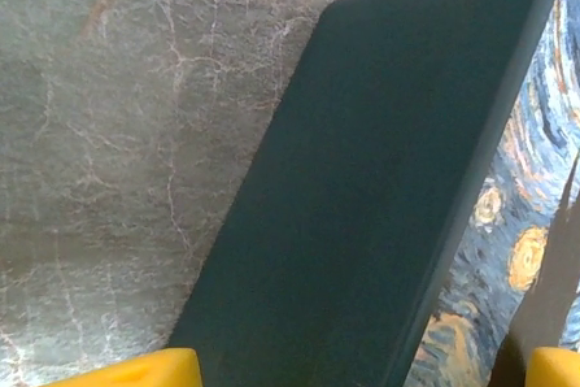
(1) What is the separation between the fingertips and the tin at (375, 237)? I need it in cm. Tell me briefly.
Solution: Straight-line range from the fingertips to the tin at (375, 237): 2.7 cm.
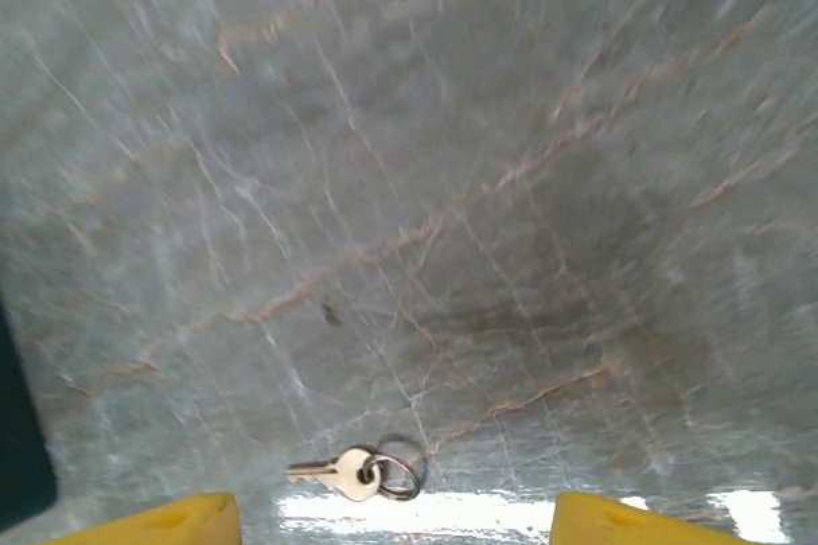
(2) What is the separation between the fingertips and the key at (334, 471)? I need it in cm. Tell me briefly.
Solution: Straight-line range from the fingertips to the key at (334, 471): 5.5 cm.
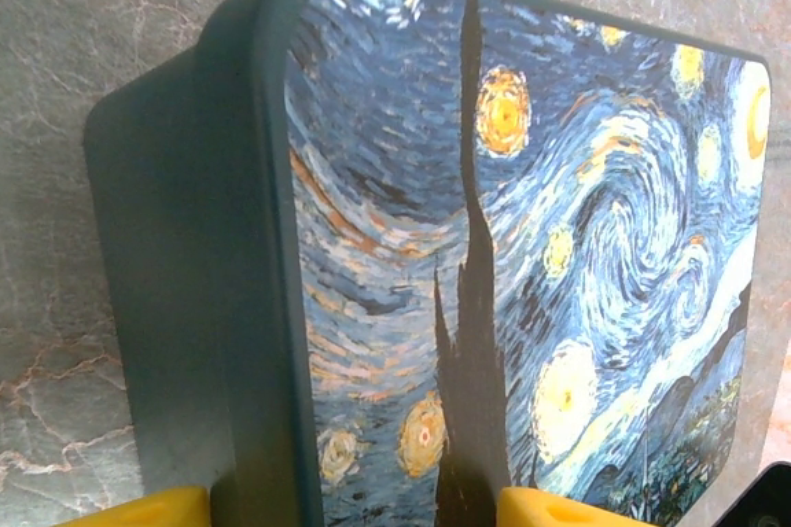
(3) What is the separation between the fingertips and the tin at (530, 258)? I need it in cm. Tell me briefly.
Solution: Straight-line range from the fingertips to the tin at (530, 258): 5.2 cm.
